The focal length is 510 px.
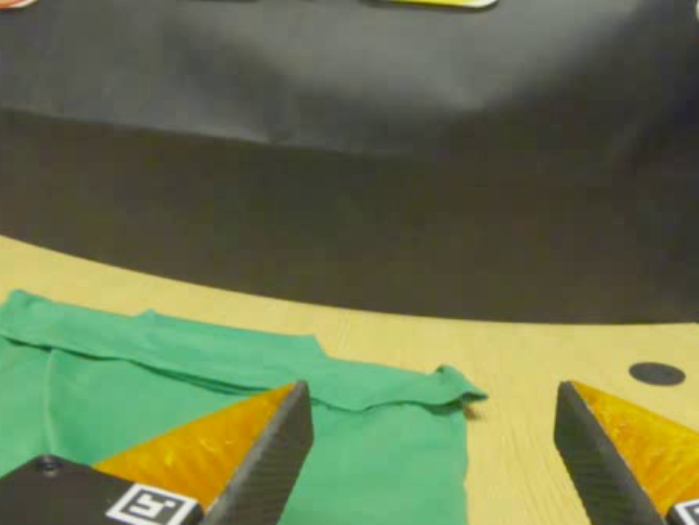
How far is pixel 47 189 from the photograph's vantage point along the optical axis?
20.48 inches

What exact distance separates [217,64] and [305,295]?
28.6cm

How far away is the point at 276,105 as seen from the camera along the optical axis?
17.66 inches

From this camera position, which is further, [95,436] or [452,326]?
[452,326]

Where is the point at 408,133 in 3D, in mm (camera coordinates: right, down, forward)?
(53, -134, 438)

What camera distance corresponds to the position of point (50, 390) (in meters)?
0.273

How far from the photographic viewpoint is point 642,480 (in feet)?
0.279

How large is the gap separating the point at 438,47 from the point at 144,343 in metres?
0.386

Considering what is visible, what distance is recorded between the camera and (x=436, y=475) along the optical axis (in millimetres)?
261

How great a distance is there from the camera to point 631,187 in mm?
435

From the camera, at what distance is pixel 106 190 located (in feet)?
1.668

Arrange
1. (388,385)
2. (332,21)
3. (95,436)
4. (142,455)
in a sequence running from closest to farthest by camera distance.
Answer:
(142,455) < (95,436) < (388,385) < (332,21)

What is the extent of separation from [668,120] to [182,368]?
49.9 cm

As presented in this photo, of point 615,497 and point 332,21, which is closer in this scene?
point 615,497

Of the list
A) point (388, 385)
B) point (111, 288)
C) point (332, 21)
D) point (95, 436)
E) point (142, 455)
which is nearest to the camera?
point (142, 455)

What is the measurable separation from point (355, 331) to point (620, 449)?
1.271 ft

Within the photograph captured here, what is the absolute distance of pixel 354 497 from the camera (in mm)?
233

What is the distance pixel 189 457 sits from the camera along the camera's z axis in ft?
0.363

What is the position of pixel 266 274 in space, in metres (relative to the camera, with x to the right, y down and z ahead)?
(-0.089, 0.017, 0.530)

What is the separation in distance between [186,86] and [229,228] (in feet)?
0.558

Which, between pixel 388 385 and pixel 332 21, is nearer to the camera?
pixel 388 385

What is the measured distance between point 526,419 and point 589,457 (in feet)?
0.801

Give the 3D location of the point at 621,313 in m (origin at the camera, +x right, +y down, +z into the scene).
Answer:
(0.306, 0.079, 0.508)
